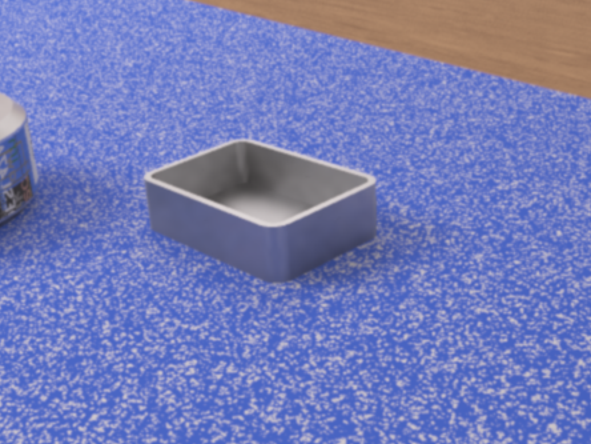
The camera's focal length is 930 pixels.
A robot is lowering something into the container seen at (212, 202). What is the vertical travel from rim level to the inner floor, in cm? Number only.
1.6
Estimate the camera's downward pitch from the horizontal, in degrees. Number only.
25
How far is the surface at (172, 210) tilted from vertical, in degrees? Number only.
0
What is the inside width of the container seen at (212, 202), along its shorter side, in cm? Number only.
4.2
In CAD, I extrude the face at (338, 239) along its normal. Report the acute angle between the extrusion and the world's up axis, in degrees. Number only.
90
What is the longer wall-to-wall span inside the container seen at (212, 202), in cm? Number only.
6.1
